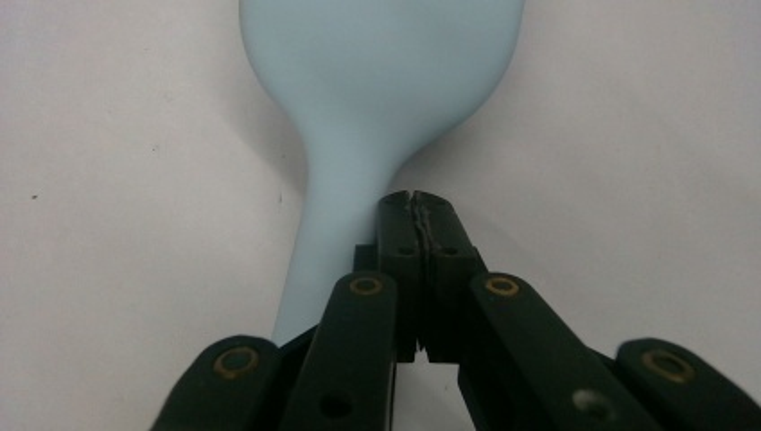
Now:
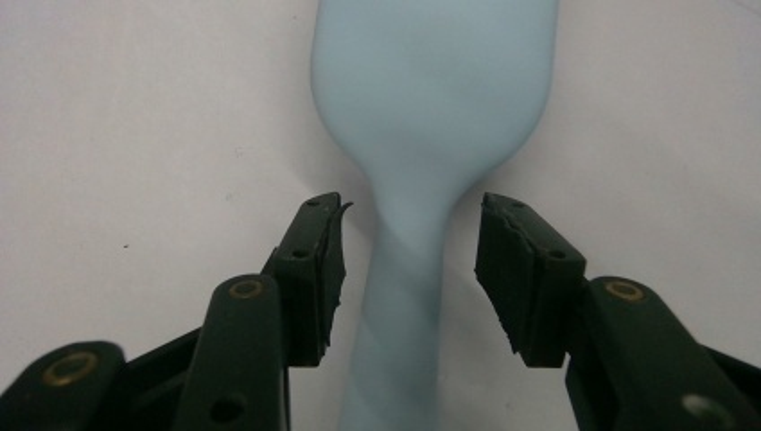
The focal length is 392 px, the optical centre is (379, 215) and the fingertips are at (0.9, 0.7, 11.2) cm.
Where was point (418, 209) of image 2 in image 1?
[354, 176]
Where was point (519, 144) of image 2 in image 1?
[475, 107]
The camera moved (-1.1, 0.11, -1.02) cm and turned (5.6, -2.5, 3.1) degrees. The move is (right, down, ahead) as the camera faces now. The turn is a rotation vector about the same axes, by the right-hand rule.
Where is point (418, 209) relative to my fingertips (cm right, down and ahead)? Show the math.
In image 1: (354, 176)
Lens distortion: small
Corrected for the turn = (354, 176) rotated by (-5.6, 2.5, -3.1) degrees = (370, 215)
Parallax in x = 370 − 418 = -48 px
Pixels from centre = 370 − 379 = -9 px
Depth = (focal length × move right − pixels from centre × move ahead) ÷ parallax = (392 × (-1.1) − (-9) × (-1.02)) ÷ (-48) = (-431.2 − 9.18) ÷ (-48) = -440.38 ÷ (-48) = 9.2 cm
Right of the camera = (x − centre x) × depth ÷ focal length = (418 − 379) × 9.2 ÷ 392 = 0.9 cm
Down from the camera = (y − centre y) × depth ÷ focal length = (209 − 215) × 9.2 ÷ 392 = -0.1 cm
From the fingertips = (right, down, depth) − fingertips = (0.9, -0.1, 9.2) − (0.9, 0.7, 11.2) = (0.0, -0.8, -2.0) cm
Would the fingertips close on that exact spot? maybe
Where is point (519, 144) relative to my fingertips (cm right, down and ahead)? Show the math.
In image 1: (475, 107)
Lens distortion: small
Corrected for the turn = (475, 107) rotated by (-5.6, 2.5, -3.1) degrees = (486, 141)
Parallax in x = 486 − 519 = -33 px
Pixels from centre = 486 − 379 = 107 px
Depth = (focal length × move right − pixels from centre × move ahead) ÷ parallax = (392 × (-1.1) − 107 × (-1.02)) ÷ (-33) = (-431.2 − (-109.14)) ÷ (-33) = -322.06 ÷ (-33) = 9.8 cm
Right of the camera = (x − centre x) × depth ÷ focal length = (519 − 379) × 9.8 ÷ 392 = 3.5 cm
Down from the camera = (y − centre y) × depth ÷ focal length = (144 − 215) × 9.8 ÷ 392 = -1.8 cm
From the fingertips = (right, down, depth) − fingertips = (3.5, -1.8, 9.8) − (0.9, 0.7, 11.2) = (2.6, -2.5, -1.4) cm
Would the fingertips close on that exact spot? no
